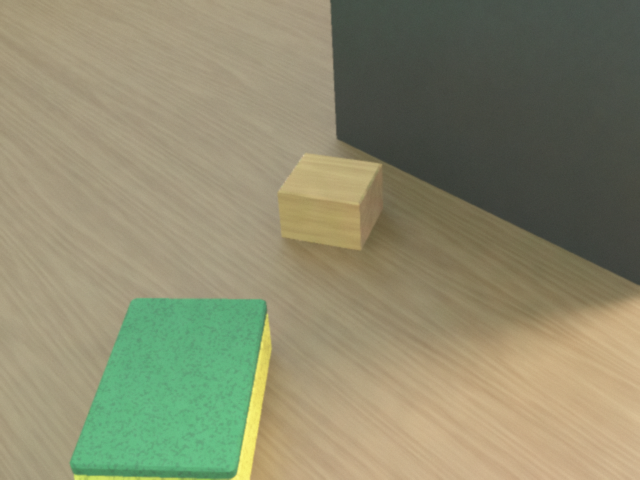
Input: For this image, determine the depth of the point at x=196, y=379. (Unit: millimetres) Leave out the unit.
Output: 331
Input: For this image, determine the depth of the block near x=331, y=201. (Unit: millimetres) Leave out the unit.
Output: 425
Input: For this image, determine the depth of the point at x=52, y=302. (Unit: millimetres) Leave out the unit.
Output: 418
